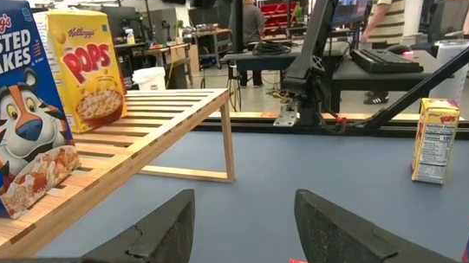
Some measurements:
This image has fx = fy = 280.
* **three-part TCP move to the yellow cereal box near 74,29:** 160 millimetres left, 76 millimetres up and 213 millimetres forward.
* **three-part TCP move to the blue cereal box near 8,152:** 133 millimetres left, 0 millimetres up and 55 millimetres forward.
